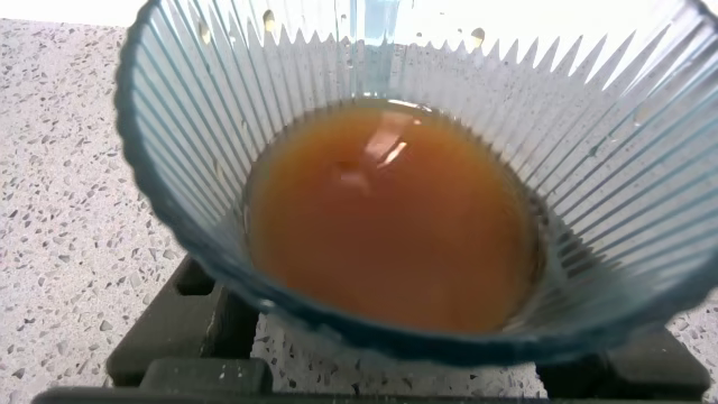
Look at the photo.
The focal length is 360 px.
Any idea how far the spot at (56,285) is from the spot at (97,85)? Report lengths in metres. 0.115
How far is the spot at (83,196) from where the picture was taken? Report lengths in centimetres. 16.0
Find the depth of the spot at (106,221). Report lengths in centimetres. 15.4
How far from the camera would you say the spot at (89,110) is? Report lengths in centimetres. 18.7
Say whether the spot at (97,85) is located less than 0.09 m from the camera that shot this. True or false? false
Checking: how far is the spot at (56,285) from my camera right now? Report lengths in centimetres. 13.9
